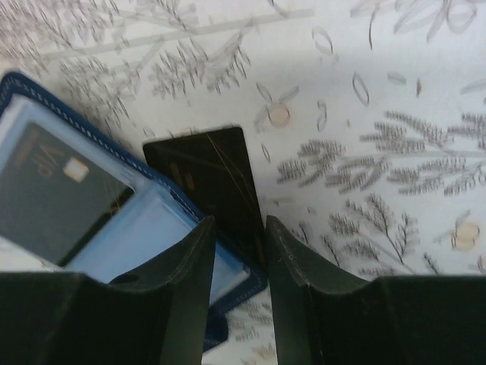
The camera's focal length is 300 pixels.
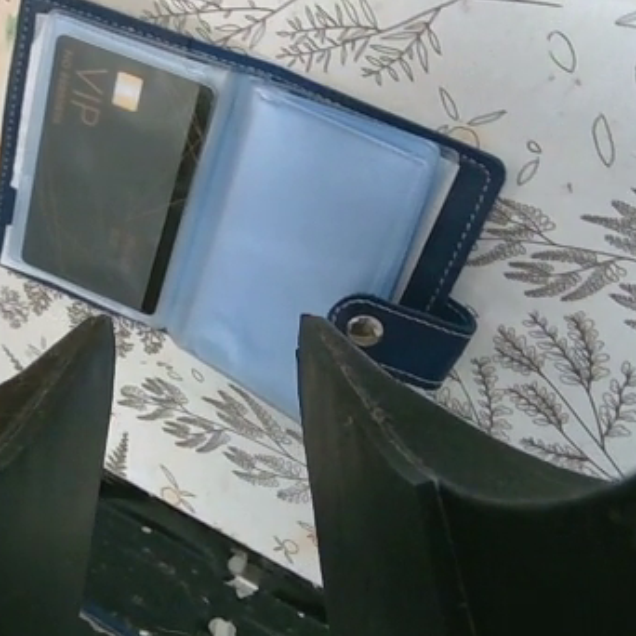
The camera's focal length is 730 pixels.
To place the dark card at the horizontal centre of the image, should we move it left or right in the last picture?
Right
